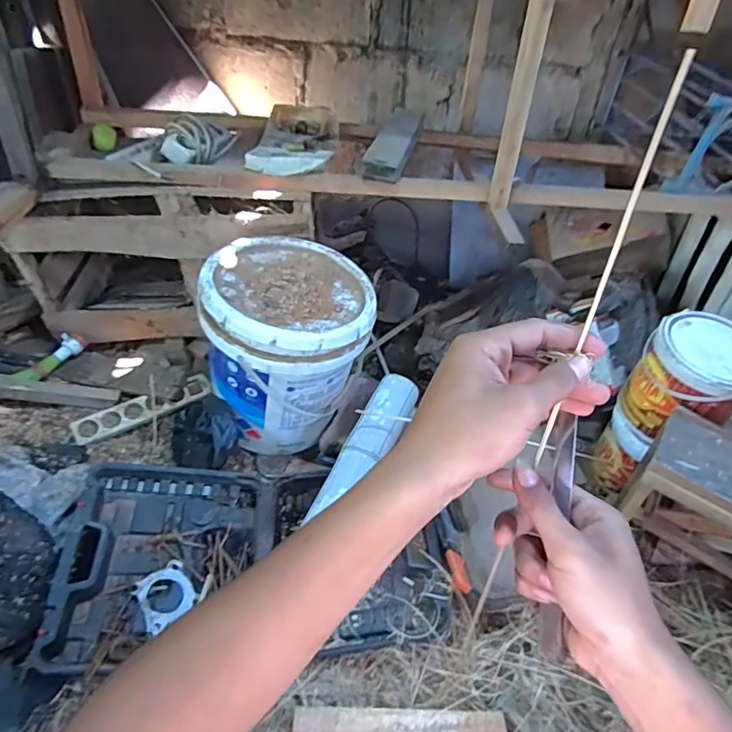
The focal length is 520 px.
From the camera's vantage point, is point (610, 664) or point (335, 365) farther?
point (335, 365)

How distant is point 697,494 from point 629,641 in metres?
0.511

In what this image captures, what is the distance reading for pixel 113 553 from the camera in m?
0.797

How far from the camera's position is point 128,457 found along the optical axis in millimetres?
1047

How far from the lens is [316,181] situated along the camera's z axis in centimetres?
100.6

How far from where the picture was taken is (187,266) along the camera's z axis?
43.18 inches

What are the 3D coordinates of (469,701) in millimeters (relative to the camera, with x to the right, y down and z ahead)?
(148, 474, 700)

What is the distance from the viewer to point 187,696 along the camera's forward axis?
25.7 centimetres

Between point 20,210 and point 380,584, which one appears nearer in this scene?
point 380,584

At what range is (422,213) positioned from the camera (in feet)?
5.195

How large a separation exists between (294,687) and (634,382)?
75.4cm

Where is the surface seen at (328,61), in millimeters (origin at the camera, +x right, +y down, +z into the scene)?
(-91, -799, 1404)

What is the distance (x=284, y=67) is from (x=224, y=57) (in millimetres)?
153

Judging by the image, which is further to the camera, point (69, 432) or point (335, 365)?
point (69, 432)

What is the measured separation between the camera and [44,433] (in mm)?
1041

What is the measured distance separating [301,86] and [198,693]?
1491 mm

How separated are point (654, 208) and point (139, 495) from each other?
1314 millimetres

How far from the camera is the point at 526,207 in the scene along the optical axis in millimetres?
1120

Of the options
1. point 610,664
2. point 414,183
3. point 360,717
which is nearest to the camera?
point 610,664

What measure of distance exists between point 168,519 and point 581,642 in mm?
732

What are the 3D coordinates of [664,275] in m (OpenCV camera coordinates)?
(0.863, -0.258, 1.447)

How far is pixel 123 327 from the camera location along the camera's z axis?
3.919ft

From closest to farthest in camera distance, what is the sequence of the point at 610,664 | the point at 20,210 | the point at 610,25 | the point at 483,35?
the point at 610,664
the point at 20,210
the point at 483,35
the point at 610,25
